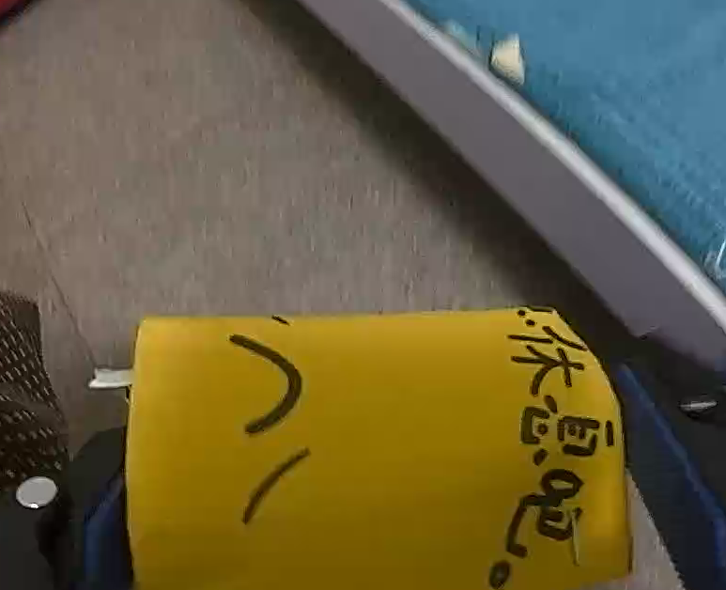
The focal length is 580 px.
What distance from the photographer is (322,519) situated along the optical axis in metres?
0.085

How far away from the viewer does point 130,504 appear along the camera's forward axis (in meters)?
0.079

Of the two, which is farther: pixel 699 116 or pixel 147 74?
pixel 147 74

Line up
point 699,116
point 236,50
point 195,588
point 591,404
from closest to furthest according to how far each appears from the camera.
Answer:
point 195,588
point 591,404
point 699,116
point 236,50

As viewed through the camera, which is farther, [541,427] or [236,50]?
[236,50]

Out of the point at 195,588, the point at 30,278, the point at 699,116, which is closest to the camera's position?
the point at 195,588

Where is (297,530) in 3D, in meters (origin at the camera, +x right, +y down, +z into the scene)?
(-0.010, 0.036, 0.084)

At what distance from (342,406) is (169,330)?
32 millimetres

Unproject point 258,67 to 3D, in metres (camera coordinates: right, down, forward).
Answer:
(-0.175, -0.366, 0.879)

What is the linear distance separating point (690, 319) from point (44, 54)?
1.119 metres

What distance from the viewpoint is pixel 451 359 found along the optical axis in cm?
10.1

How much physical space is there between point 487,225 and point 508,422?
0.707 meters

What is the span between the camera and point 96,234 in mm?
799

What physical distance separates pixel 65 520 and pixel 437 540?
58mm

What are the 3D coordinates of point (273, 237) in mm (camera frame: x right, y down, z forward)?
(-123, -78, 786)

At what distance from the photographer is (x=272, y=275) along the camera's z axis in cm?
76.9

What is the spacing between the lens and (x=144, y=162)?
0.834 m

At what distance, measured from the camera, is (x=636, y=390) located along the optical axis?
0.098 meters

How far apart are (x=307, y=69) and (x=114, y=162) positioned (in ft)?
1.131

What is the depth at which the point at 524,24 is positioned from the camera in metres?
0.381

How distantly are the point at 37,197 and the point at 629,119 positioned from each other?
856 mm

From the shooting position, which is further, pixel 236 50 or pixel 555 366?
pixel 236 50

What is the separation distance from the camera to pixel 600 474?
9.6 centimetres
